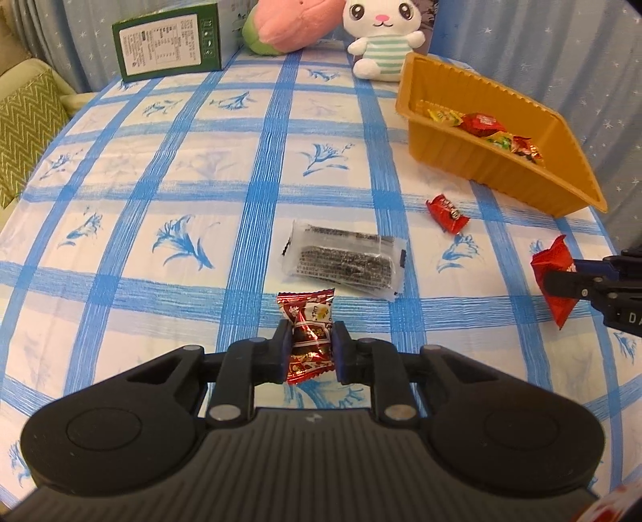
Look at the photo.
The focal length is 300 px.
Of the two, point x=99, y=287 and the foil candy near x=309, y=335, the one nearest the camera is the foil candy near x=309, y=335.
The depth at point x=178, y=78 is 0.407 m.
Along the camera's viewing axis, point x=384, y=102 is 0.375 m out.
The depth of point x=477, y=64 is 0.577 m.
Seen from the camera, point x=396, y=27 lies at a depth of 0.341 m.
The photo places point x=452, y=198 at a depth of 0.279 m.
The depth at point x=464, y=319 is 0.206 m.
